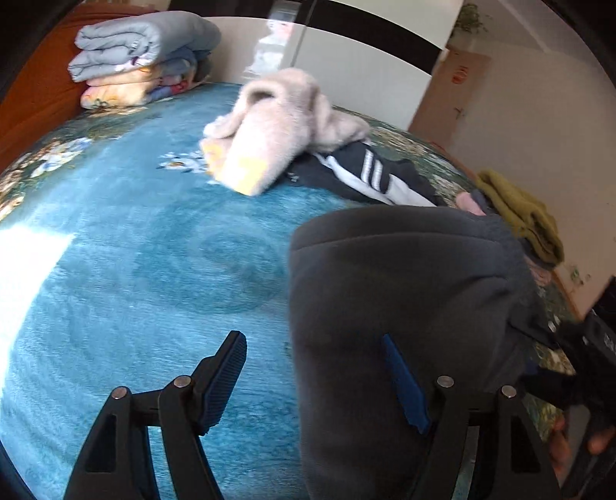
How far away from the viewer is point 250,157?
0.256 meters

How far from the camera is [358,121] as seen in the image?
39.3 cm

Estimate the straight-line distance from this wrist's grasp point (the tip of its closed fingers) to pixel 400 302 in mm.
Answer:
57

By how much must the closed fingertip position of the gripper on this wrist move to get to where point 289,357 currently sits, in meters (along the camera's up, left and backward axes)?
(-0.028, 0.016, -0.031)

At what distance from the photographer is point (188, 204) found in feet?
0.822

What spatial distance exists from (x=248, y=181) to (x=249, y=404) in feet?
0.808

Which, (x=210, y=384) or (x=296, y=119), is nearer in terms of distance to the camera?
(x=210, y=384)

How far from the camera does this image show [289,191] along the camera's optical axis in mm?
321

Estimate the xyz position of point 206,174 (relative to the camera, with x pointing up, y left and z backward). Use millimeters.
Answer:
(143, 159, -308)

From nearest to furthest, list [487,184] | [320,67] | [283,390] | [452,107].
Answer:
[283,390] → [487,184] → [320,67] → [452,107]

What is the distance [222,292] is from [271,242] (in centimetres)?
8.0

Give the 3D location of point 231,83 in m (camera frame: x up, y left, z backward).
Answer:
(1.159, 0.501, -1.068)

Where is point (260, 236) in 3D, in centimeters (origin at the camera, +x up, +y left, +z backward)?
(3.5, 5.4, -24.1)

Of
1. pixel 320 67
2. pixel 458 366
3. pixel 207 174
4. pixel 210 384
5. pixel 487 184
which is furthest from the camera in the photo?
pixel 320 67

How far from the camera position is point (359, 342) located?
122 mm

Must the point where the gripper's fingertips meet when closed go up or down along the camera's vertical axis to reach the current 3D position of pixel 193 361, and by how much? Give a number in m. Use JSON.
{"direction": "down", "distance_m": 0.028}

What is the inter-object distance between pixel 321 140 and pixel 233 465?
381 millimetres

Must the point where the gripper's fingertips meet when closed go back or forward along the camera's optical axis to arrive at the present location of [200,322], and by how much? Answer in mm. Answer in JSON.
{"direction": "forward", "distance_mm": 28}

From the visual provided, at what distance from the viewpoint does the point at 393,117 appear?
60.67 inches

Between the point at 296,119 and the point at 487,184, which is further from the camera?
the point at 487,184

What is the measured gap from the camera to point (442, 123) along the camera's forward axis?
7.901 ft

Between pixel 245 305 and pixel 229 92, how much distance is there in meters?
1.157

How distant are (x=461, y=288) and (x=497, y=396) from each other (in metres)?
0.101

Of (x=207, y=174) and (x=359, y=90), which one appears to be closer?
(x=207, y=174)

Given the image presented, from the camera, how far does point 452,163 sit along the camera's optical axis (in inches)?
41.08

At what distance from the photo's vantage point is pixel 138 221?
21.0 cm

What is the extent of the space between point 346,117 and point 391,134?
0.761m
